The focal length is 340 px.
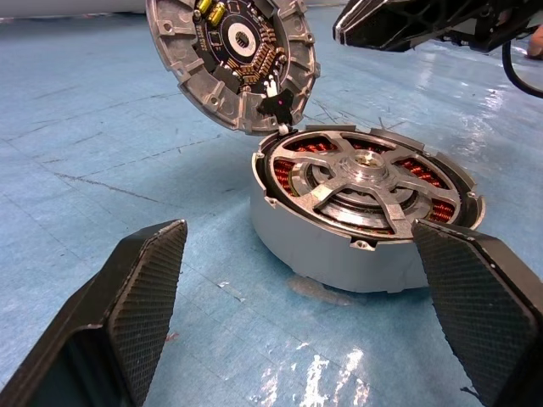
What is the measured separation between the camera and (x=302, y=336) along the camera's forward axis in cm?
12.0

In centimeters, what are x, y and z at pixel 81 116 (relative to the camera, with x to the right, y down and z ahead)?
(-14.0, -6.7, 24.4)

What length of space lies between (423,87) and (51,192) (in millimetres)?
385

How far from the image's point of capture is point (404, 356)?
11.5 cm

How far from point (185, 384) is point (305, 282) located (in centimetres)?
5.9

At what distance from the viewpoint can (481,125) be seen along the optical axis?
306 mm

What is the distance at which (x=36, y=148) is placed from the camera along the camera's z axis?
0.675ft

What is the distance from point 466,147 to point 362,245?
0.210 metres

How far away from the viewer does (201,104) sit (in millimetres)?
139

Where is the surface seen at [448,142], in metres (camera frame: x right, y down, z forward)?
(0.147, -0.054, 0.275)

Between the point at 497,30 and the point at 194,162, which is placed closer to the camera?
the point at 497,30

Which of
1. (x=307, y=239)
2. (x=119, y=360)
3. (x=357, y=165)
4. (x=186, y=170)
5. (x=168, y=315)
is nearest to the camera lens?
(x=119, y=360)

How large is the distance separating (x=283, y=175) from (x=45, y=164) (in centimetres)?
14.9

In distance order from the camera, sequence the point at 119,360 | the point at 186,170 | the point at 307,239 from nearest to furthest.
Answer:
the point at 119,360
the point at 307,239
the point at 186,170

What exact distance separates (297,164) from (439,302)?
8.3 cm

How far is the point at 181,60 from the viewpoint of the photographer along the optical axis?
0.131 metres

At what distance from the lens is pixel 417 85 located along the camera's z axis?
1.290 ft

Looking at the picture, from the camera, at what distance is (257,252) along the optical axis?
5.92 inches

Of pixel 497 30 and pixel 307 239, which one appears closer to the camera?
pixel 307 239

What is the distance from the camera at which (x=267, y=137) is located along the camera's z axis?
0.524 ft

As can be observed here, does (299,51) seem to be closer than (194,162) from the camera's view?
Yes

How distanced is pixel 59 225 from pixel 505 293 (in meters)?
0.173

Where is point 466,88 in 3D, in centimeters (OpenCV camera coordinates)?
(23.5, -14.4, 39.7)
